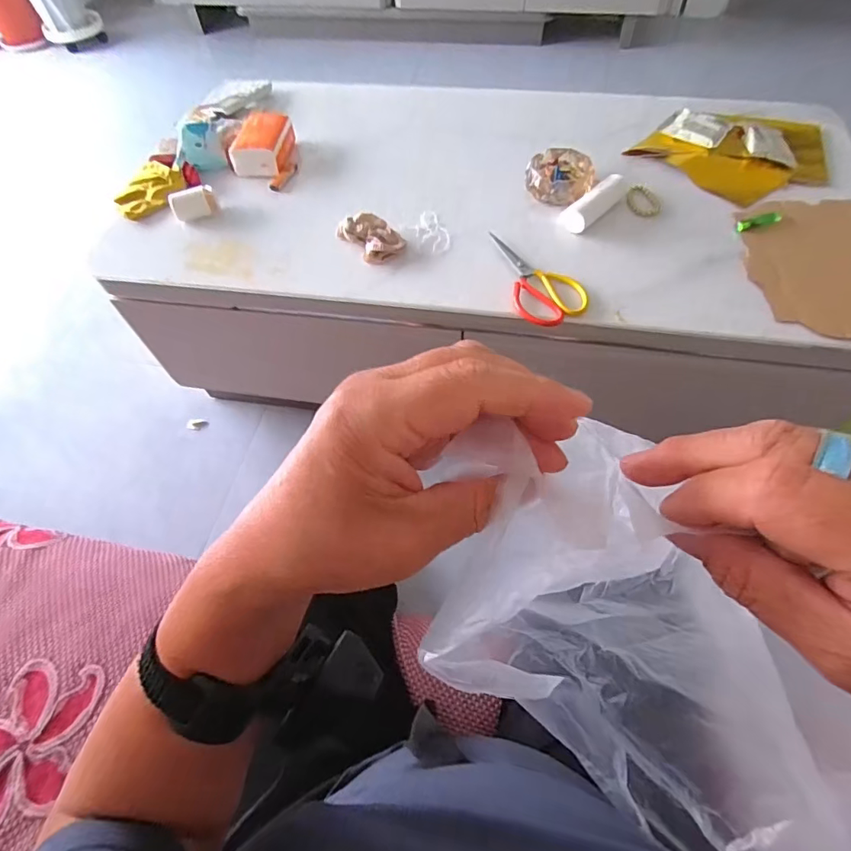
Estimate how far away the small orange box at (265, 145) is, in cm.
95.9
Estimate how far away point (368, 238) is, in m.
0.814
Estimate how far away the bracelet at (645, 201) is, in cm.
88.0
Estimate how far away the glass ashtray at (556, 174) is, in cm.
89.6
